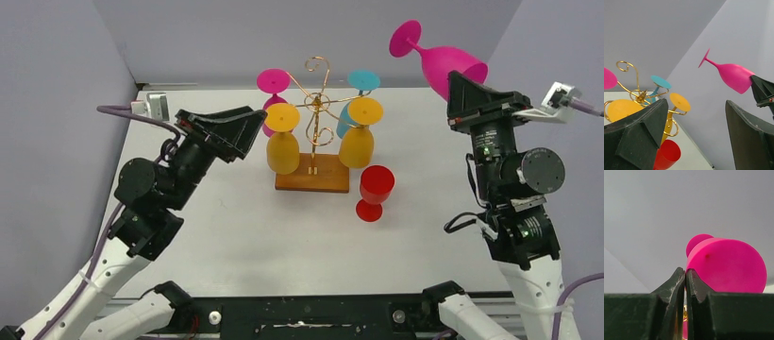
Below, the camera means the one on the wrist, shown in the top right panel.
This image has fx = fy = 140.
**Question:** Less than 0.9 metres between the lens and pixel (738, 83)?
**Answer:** yes

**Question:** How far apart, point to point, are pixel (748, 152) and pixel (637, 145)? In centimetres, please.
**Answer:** approximately 6.3 centimetres

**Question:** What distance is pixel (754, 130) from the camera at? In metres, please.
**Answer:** approximately 0.065 metres

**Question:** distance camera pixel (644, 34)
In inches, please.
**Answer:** approximately 27.0 inches

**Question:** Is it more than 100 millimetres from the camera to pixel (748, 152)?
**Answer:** no

